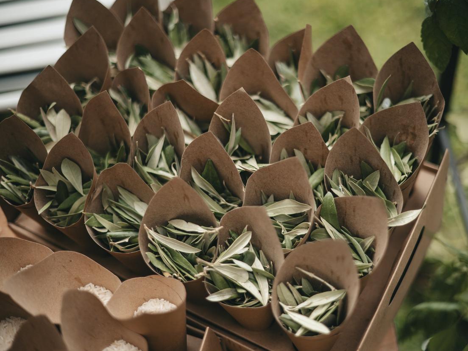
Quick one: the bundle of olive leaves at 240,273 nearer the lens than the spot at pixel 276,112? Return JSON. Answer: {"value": true}
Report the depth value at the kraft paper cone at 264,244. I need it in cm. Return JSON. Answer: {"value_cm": 67.8}
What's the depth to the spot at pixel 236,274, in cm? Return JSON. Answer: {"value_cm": 66.5}
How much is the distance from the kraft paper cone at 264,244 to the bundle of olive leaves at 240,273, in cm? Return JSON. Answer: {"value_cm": 3.6}
